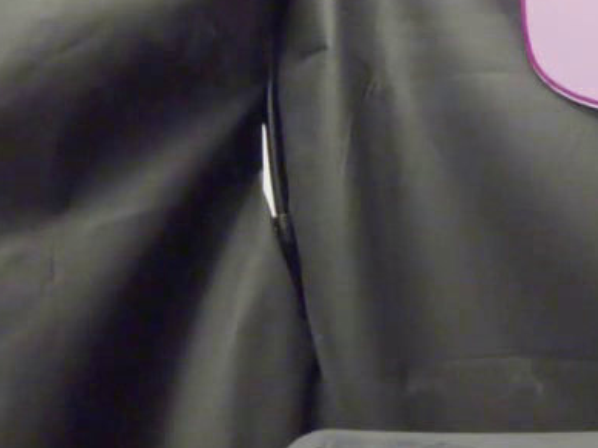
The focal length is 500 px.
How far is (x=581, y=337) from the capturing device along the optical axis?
14.28 inches

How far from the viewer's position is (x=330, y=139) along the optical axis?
47.0cm

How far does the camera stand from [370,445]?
1.493ft

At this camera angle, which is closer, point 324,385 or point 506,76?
point 506,76

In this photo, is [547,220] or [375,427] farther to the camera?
[375,427]

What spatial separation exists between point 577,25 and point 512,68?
0.07 meters

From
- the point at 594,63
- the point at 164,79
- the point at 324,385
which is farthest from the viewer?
the point at 324,385

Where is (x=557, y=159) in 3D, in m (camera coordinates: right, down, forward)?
(0.206, -0.065, 0.372)

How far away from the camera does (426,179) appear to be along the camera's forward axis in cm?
42.8

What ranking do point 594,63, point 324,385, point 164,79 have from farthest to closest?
1. point 324,385
2. point 164,79
3. point 594,63

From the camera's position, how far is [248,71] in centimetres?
49.7

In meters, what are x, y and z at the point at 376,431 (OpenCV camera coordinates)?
(0.064, 0.244, 0.486)

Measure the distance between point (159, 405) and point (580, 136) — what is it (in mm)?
454

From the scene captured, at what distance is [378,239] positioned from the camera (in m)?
0.45

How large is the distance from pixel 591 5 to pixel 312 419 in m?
0.55

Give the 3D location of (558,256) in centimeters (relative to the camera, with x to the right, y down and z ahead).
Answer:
(21.0, 3.0, 37.1)

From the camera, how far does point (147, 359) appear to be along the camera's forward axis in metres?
0.42

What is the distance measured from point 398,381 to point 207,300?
202 millimetres

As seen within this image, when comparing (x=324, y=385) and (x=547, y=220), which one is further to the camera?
(x=324, y=385)

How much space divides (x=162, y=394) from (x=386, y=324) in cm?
22.7

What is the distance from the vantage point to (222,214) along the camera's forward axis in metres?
0.49

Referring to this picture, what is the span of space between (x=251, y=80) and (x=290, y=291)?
243 mm

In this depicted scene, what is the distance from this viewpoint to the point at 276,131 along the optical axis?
1.701 feet
